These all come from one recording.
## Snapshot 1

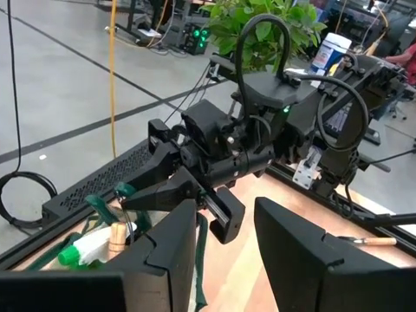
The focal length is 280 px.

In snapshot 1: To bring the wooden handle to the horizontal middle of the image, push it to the right.
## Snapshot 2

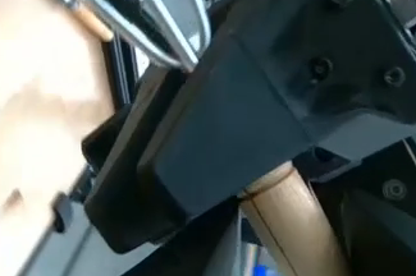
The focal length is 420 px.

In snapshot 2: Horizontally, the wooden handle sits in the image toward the right.
